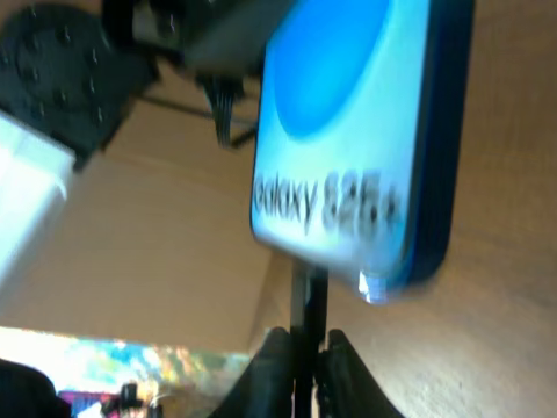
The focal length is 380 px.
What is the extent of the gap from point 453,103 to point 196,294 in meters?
0.890

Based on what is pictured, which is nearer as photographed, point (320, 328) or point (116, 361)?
point (320, 328)

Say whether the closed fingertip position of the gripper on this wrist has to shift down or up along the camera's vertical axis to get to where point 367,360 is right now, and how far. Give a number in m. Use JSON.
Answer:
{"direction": "down", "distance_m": 0.154}

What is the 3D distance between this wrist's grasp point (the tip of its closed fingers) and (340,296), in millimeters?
480

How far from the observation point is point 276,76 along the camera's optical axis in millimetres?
104

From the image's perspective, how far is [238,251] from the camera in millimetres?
893

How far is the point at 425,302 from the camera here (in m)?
0.388

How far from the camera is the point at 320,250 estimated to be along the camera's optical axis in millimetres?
76

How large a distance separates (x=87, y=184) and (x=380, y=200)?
852 mm

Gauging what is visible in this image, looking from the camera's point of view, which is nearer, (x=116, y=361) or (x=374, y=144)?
(x=374, y=144)

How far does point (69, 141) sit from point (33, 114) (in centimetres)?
2.0

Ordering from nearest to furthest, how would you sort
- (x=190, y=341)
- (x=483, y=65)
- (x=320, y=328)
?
(x=320, y=328), (x=483, y=65), (x=190, y=341)

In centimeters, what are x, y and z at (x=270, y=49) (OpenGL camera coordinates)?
(-0.2, 4.6, -10.9)

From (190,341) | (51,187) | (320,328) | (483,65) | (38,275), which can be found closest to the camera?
(320,328)

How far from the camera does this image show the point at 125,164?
2.663 feet

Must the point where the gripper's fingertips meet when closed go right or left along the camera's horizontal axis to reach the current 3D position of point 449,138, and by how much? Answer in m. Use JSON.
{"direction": "right", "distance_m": 0.017}

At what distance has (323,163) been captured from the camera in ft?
0.254

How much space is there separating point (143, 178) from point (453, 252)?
0.658 m

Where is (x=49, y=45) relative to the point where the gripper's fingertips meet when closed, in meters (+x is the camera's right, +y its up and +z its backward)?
(-0.120, 0.114, -0.099)

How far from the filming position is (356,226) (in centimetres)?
6.5

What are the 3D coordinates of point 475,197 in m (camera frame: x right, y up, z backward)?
(0.193, 0.011, -0.353)

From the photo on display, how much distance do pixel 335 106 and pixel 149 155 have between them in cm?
80.1

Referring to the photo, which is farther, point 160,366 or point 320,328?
point 160,366

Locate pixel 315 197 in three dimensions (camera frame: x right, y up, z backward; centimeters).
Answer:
(0.8, 0.2, -8.0)

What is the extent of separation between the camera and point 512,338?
0.937 feet

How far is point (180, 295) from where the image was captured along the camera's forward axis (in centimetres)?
88.3

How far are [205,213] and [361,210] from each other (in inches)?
32.13
